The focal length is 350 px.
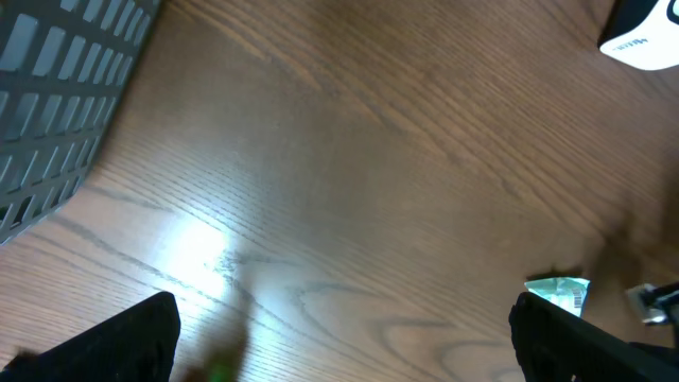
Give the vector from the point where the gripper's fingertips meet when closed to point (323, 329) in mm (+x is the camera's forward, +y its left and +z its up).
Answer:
(320, 22, -133)

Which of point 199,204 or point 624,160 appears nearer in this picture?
point 199,204

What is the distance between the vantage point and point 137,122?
1.094 ft

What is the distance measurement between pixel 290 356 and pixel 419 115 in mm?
322

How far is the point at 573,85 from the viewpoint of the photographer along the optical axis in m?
0.413

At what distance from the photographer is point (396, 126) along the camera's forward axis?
0.382 m

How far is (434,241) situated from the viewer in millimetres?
420

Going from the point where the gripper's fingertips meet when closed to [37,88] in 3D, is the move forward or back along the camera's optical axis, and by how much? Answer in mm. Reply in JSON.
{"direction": "forward", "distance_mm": 87}

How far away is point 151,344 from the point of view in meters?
0.081

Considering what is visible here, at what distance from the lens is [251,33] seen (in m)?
0.337

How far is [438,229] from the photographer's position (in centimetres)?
41.7

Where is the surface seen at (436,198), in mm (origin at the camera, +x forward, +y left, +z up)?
(409, -113, -9)

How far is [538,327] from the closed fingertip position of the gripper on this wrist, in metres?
0.051

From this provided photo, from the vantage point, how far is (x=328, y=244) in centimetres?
39.5

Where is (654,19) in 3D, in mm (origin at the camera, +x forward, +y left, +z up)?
(337, -308, 170)

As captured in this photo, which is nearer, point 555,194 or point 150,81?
point 150,81

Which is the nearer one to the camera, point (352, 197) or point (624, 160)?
point (352, 197)

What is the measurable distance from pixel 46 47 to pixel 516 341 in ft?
0.796

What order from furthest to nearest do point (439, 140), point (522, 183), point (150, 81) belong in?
point (522, 183) → point (439, 140) → point (150, 81)

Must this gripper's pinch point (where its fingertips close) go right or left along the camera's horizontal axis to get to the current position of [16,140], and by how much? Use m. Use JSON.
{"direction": "left", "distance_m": 0.176}

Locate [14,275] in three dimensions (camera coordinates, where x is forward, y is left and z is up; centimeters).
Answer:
(34.0, 32.6, -8.3)

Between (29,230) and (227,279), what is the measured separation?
19.5cm

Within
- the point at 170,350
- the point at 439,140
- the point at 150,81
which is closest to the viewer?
the point at 170,350

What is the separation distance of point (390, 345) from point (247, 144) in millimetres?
304

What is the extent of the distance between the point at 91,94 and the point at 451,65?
1.110 feet

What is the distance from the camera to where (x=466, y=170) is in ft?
1.341

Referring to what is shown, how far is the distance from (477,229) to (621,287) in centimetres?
25.7
